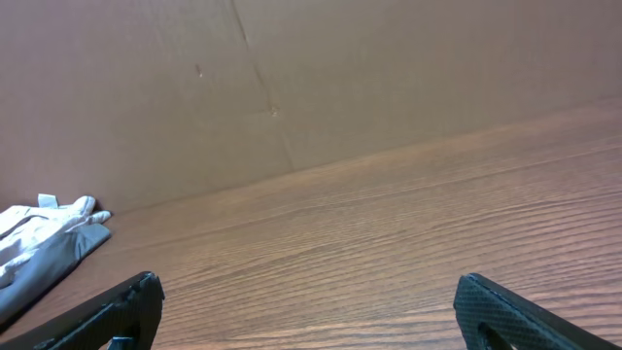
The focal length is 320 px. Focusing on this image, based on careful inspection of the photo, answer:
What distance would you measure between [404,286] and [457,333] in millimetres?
67

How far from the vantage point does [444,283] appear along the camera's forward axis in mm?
309

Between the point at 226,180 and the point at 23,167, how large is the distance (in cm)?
44.6

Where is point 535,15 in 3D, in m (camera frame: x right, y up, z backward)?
(0.366, 0.256, -0.503)

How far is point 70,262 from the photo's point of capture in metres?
0.544

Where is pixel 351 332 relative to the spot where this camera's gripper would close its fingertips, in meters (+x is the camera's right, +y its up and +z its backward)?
(0.040, -0.112, -0.196)

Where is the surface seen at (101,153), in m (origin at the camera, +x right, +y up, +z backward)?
(-0.431, 0.043, -0.652)

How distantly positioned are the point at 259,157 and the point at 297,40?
0.772 feet

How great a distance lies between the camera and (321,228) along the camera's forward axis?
451 millimetres

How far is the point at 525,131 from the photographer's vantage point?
0.530m

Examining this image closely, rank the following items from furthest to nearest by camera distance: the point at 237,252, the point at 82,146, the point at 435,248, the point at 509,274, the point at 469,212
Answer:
the point at 82,146 → the point at 237,252 → the point at 469,212 → the point at 435,248 → the point at 509,274

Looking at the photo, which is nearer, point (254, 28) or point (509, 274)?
point (509, 274)

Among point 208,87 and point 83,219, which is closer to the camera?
point 208,87

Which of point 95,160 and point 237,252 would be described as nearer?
point 237,252

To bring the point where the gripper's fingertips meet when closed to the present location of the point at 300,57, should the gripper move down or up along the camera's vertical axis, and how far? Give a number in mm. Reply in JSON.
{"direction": "up", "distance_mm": 237}

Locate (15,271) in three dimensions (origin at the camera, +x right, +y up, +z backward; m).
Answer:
(-0.472, -0.158, -0.503)

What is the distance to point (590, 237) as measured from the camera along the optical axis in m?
0.307

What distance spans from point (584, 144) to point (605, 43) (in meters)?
0.208

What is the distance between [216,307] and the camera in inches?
14.52

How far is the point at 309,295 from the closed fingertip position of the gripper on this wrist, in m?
0.270

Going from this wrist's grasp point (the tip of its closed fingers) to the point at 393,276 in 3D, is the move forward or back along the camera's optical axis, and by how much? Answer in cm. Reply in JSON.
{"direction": "forward", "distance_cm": 24.0}

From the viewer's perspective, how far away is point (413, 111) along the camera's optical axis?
58.4 centimetres

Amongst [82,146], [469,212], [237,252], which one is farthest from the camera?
[82,146]

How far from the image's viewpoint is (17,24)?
54.1 cm

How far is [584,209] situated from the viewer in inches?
13.41

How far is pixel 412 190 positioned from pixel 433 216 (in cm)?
7.4

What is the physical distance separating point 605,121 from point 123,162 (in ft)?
2.871
